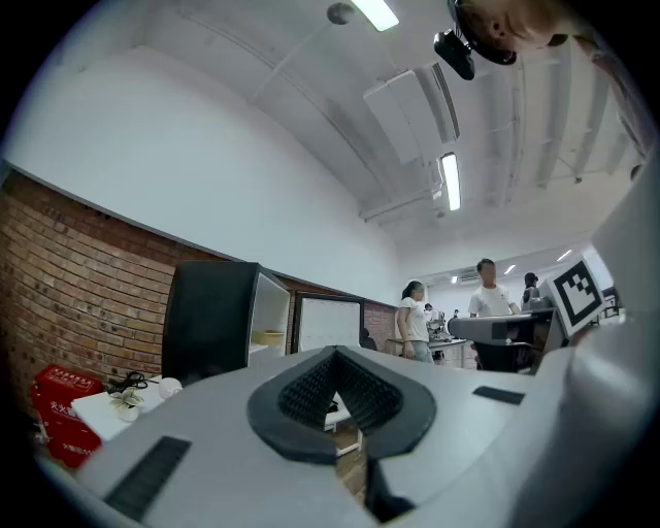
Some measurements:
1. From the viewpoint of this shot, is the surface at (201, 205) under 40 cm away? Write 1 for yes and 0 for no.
0
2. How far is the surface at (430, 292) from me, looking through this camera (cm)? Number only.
445.9
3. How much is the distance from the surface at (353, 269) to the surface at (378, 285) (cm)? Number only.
83.1
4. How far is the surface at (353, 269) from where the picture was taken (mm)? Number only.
2089
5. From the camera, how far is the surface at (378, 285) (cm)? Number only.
264.9
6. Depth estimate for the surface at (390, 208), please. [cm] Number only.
232.3
